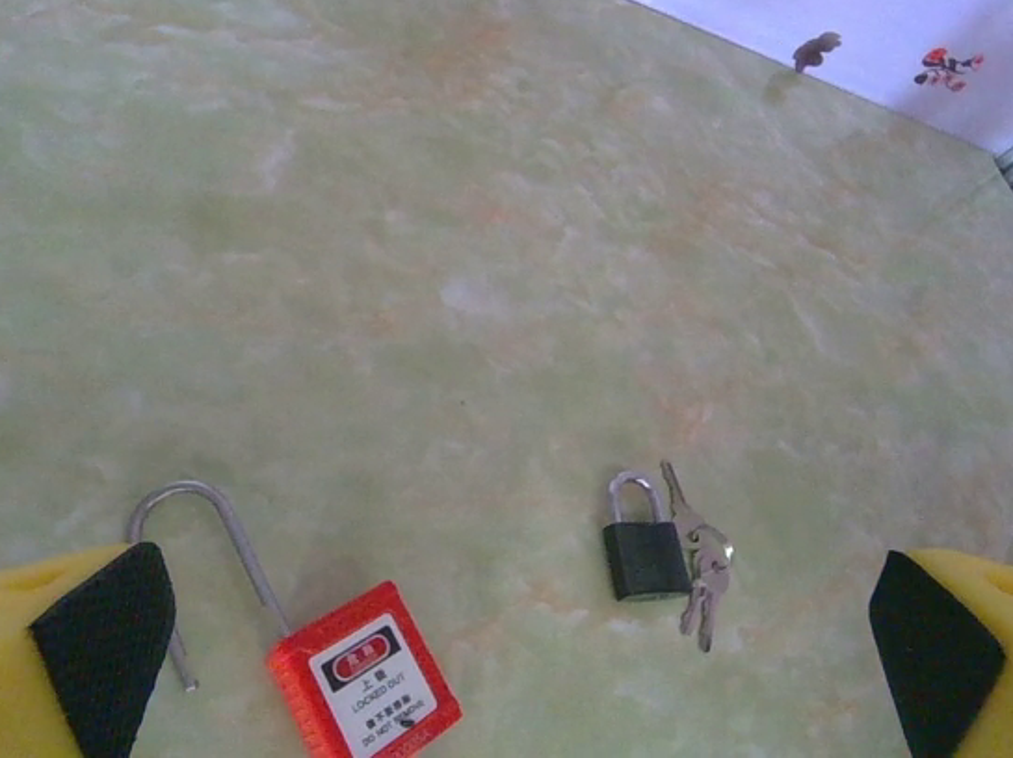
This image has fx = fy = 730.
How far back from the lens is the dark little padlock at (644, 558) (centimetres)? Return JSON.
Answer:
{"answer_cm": 28.0}
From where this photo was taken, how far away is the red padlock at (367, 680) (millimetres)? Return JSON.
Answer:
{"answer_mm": 205}
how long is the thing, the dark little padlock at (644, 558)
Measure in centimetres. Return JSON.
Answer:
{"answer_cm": 5.4}
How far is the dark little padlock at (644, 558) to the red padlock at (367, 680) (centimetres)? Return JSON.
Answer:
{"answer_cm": 11.9}
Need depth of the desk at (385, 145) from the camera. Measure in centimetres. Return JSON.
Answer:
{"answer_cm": 35.3}
